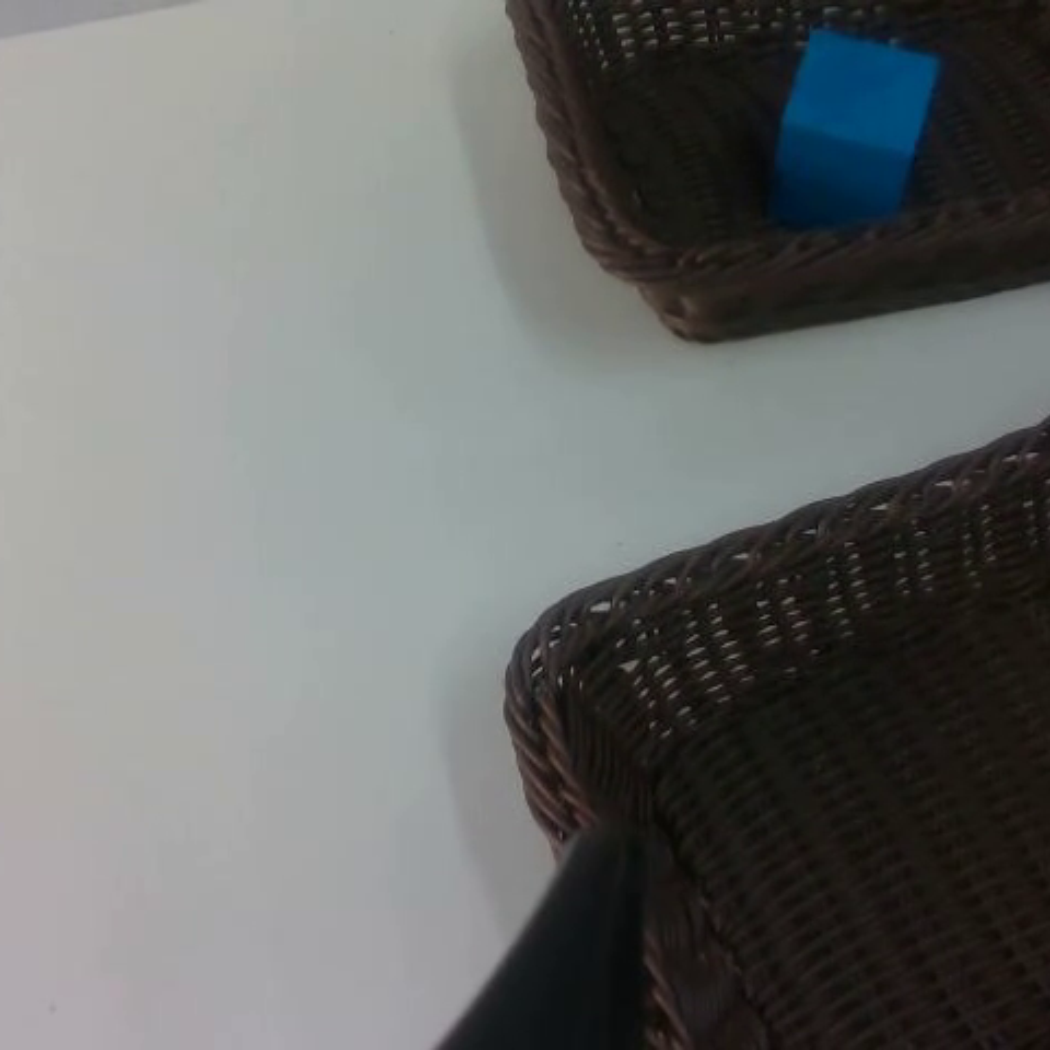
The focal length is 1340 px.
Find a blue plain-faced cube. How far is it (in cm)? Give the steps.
Position in the image: (860, 97)
Edges: (781, 121), (913, 154)
Apparent size = √((913 - 781)² + (154 - 121)²) = 136 px
True size ≈ 4.9 cm
Distance from the camera = focal length · true size / apparent size = 1340 · 4.9 / 136 = 48.3 cm
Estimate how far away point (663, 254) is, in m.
0.447
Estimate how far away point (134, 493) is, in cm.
48.0
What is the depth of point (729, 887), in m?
0.399
